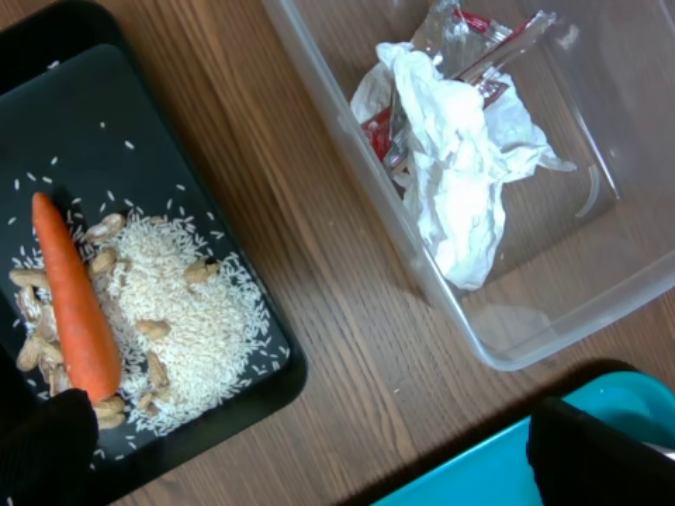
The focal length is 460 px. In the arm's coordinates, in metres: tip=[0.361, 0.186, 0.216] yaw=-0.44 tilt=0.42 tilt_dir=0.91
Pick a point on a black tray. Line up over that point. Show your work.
Black tray: pixel (4, 110)
Where the gripper would land: (281, 289)
Error right in the picture ≈ -0.179 m
Error up in the picture ≈ 0.117 m
Picture right, in the arm's axes = (cos(yaw), sin(yaw)) = (cos(-0.44), sin(-0.44)) = (0.905, -0.426)
Picture up, in the arm's axes = (-sin(yaw), cos(yaw)) = (0.426, 0.905)
Move = error right × picture right + error up × picture up = -0.179 × (0.905, -0.426) + 0.117 × (0.426, 0.905) = (-0.112, 0.182) m
Target = tip + move = (0.361, 0.186) + (-0.112, 0.182) = (0.249, 0.368) m
Distance to move = √((-0.112)² + 0.182²) = 0.214 m
Lined up before moving (within 0.02 m)? 0.214 ≥ 0.02, so no
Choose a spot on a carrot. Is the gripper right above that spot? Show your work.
Carrot: pixel (85, 335)
Where the gripper would land: (281, 289)
Error right in the picture ≈ -0.122 m
Error up in the picture ≈ -0.025 m
Picture right, in the arm's axes = (cos(yaw), sin(yaw)) = (cos(-0.44), sin(-0.44)) = (0.905, -0.426)
Picture up, in the arm's axes = (-sin(yaw), cos(yaw)) = (0.426, 0.905)
Move = error right × picture right + error up × picture up = -0.122 × (0.905, -0.426) + (-0.025) × (0.426, 0.905) = (-0.121, 0.029) m
Target = tip + move = (0.361, 0.186) + (-0.121, 0.029) = (0.240, 0.215) m
Distance to move = √((-0.121)² + 0.029²) = 0.124 m
Lined up (within 0.02 m)? 0.124 ≥ 0.02, so no
